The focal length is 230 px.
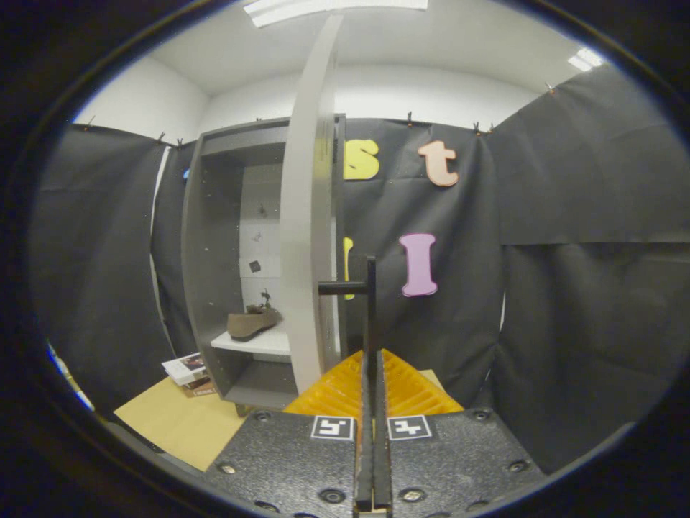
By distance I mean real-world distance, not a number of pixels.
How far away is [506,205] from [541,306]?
54.9cm

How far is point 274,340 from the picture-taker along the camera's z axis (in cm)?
58.5

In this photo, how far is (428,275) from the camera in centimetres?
95.7

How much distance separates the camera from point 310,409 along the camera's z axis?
0.258 feet

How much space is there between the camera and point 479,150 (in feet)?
3.041

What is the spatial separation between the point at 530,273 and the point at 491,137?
2.708 feet

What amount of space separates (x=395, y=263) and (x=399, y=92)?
1184 millimetres

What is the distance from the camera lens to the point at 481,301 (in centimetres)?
93.2

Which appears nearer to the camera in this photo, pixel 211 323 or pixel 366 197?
pixel 211 323

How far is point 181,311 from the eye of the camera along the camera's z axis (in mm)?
958

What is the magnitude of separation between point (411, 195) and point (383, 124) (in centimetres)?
47.8

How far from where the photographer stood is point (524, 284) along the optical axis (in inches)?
29.87

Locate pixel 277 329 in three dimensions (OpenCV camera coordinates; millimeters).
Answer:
(-213, 250, 670)

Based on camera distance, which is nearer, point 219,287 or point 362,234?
point 219,287

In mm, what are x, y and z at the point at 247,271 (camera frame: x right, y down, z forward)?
(-339, 49, 752)

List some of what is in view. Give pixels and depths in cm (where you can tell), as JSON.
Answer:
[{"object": "door handle", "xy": [369, 302]}, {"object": "open cabinet door", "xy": [307, 237]}, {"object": "shoe", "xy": [251, 324], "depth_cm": 57.9}]

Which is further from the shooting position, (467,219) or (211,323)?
(467,219)

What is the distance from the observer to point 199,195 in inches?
19.99
